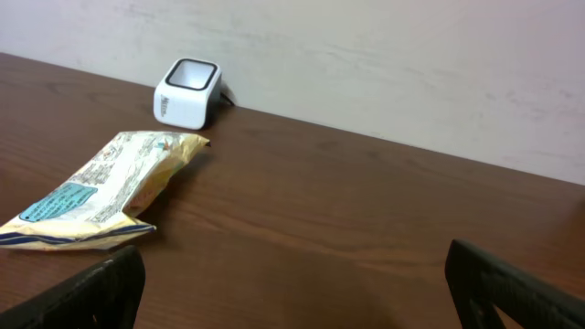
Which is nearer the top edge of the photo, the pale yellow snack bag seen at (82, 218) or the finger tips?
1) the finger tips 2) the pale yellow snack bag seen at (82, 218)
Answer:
2
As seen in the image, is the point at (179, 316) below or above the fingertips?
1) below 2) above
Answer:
1
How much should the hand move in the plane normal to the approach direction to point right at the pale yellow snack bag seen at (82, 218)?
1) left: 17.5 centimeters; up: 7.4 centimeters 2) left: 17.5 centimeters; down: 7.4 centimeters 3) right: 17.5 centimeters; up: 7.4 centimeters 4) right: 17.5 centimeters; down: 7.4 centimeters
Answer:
2
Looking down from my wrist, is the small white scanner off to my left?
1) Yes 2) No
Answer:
1
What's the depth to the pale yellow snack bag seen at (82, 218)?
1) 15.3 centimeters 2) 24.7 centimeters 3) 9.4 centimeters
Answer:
2
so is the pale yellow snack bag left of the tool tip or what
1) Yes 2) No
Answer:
1
